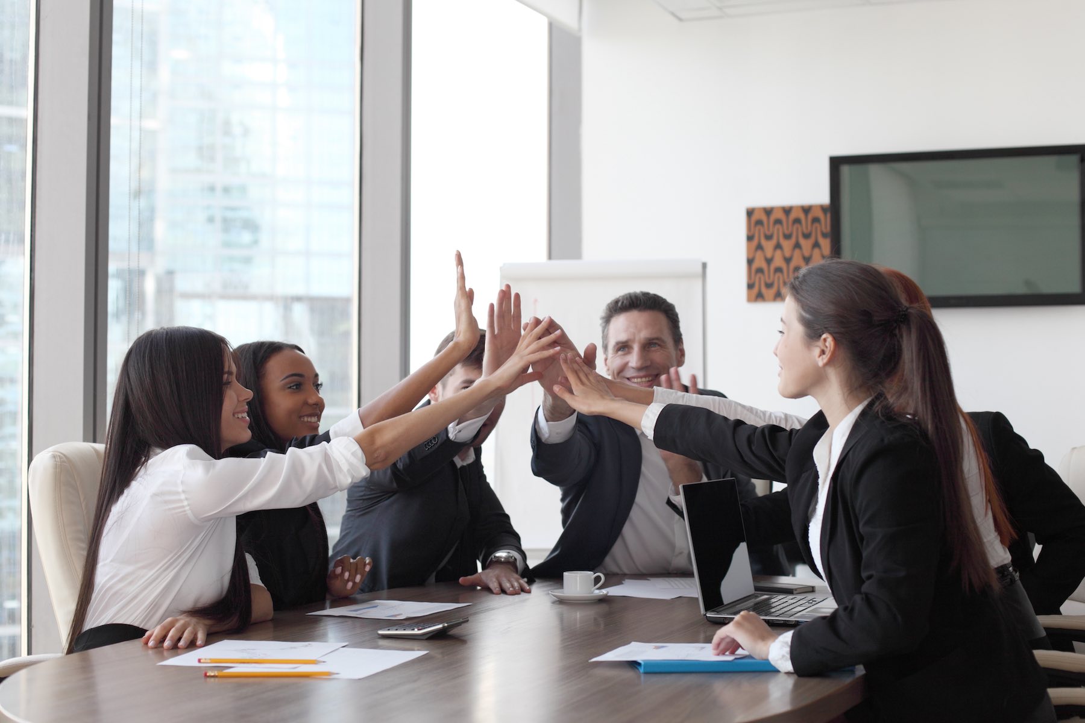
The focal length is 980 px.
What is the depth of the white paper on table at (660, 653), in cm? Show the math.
Opposite edges: (597, 656), (747, 654)
Actual size ≈ 24.3 cm
Size in the image = sqrt((747 - 597)^2 + (656 - 654)^2) = 150 px
Distance = focal length * actual size / size in the image = 980 * 24.3 / 150 = 158.8 cm
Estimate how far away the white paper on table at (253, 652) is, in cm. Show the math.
Opposite edges: (161, 664), (346, 644)
Actual size ≈ 30.9 cm
Size in the image = sqrt((346 - 161)^2 + (664 - 644)^2) = 186 px
Distance = focal length * actual size / size in the image = 980 * 30.9 / 186 = 162.8 cm
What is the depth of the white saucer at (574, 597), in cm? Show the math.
Opposite edges: (549, 594), (606, 595)
Actual size ≈ 12.5 cm
Size in the image = sqrt((606 - 549)^2 + (595 - 594)^2) = 57 px
Distance = focal length * actual size / size in the image = 980 * 12.5 / 57 = 214.9 cm
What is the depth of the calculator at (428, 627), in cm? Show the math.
Opposite edges: (377, 632), (467, 622)
Actual size ≈ 16.1 cm
Size in the image = sqrt((467 - 377)^2 + (632 - 622)^2) = 91 px
Distance = focal length * actual size / size in the image = 980 * 16.1 / 91 = 173.4 cm
